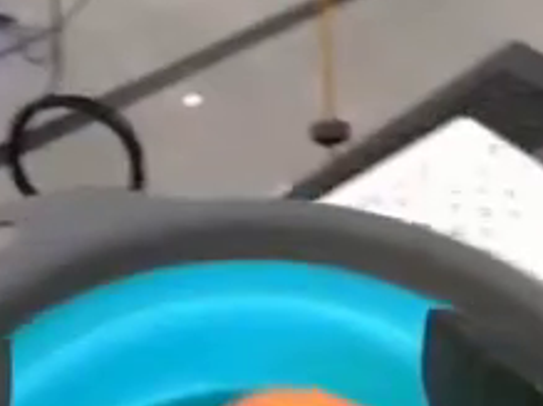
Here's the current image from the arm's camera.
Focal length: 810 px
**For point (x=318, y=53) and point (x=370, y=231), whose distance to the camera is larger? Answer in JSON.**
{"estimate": "point (x=318, y=53)"}

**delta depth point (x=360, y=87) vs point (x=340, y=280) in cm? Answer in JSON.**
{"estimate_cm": 176}

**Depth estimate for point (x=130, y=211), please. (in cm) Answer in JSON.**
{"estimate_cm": 22}

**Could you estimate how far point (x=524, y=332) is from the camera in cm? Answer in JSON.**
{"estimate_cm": 21}

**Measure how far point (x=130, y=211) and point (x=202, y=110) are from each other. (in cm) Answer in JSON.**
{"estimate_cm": 171}

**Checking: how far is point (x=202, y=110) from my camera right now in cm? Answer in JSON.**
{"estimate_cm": 191}

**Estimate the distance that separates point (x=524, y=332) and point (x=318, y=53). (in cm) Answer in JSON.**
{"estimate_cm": 191}

